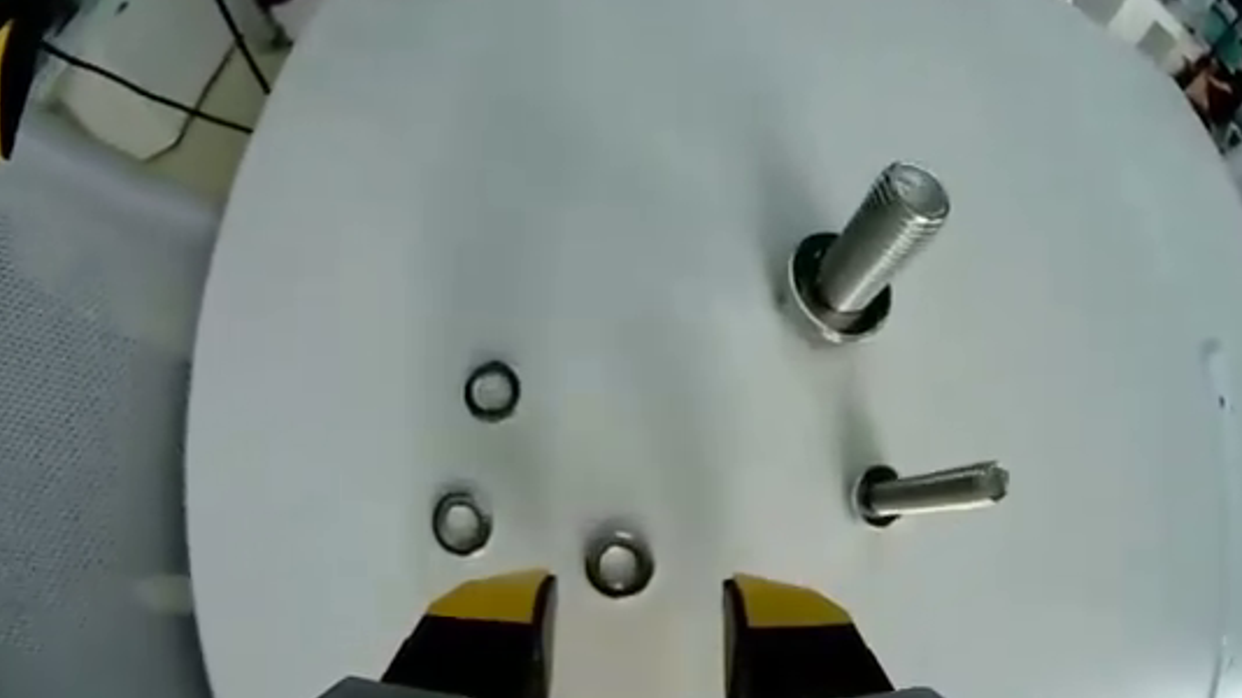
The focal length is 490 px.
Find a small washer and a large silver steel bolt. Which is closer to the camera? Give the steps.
Small washer: pixel (494, 389), depth ~ 15.1 cm
Large silver steel bolt: pixel (840, 275), depth ~ 12.5 cm
Compare the depths: 12.5 < 15.1
Closer: large silver steel bolt
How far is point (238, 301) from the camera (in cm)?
16.5
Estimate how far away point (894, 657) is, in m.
0.121
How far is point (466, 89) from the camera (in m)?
0.194
